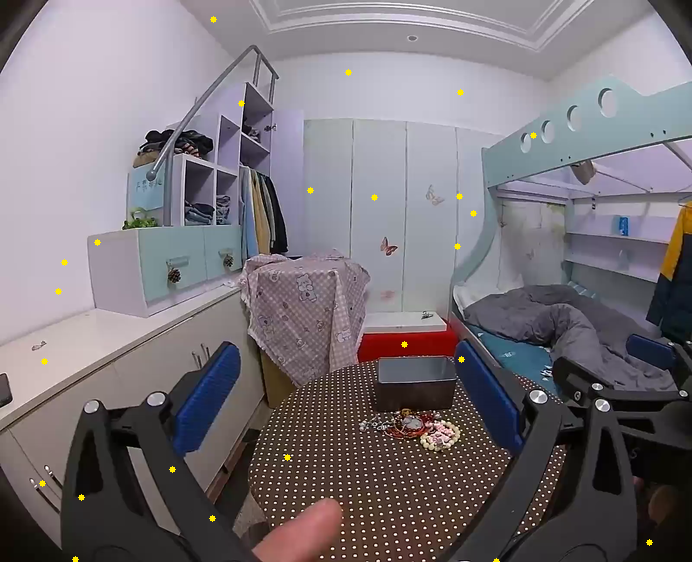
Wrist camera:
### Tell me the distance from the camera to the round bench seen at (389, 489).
0.25m

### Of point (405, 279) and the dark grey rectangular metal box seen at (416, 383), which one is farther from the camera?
point (405, 279)

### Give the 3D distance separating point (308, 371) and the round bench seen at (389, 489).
1.05m

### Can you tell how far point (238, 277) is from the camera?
1.20m

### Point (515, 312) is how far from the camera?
1.38m

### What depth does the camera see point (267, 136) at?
1.75m

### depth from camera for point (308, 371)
1.25m

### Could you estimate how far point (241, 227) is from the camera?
1.36m

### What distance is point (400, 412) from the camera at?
0.41m

